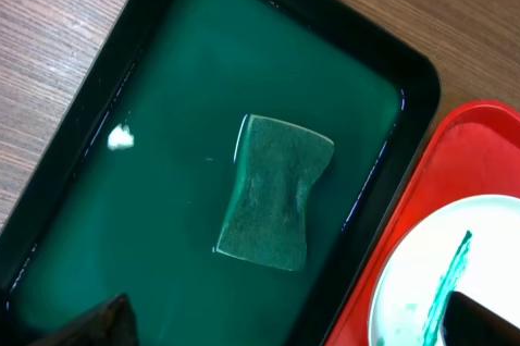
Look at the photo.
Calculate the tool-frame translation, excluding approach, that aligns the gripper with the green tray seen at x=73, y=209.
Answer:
0.135m left, 0.037m down
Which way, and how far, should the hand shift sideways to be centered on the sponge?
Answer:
0.010m left
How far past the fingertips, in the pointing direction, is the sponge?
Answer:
0.123m
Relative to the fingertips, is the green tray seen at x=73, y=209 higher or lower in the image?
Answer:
higher
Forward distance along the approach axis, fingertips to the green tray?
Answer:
0.119m
